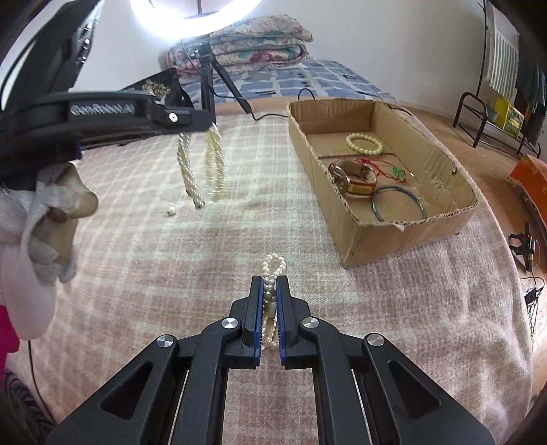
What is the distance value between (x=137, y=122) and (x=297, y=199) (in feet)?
0.61

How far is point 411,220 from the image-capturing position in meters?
0.19

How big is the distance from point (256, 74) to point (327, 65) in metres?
0.48

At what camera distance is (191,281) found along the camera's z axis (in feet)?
0.61

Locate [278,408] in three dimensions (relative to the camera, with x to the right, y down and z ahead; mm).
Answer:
(7, 134, 113)

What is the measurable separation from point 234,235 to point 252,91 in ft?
1.96

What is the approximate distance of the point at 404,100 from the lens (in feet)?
4.08

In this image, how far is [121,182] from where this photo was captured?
0.31 m

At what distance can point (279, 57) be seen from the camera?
79.9 cm

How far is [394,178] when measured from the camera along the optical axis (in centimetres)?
24.0

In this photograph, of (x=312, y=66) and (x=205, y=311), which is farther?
(x=312, y=66)

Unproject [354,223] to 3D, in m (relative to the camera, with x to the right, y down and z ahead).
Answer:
(0.058, -0.003, 0.136)

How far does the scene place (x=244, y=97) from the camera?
0.55 metres

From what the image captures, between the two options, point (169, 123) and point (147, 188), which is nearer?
point (169, 123)

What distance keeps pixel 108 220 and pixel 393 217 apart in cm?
38.2

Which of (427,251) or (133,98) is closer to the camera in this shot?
(133,98)

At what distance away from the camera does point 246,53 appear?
0.78 meters

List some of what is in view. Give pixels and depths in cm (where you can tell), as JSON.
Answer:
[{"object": "loose pearl", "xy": [170, 212], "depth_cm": 24.4}, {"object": "small pearl bracelet", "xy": [272, 270]}, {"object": "cream bead bracelet", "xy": [364, 144]}, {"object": "cardboard box", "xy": [410, 233], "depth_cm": 13.7}, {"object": "wristwatch", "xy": [356, 178]}, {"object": "pink checked blanket", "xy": [137, 274], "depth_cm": 19.4}]
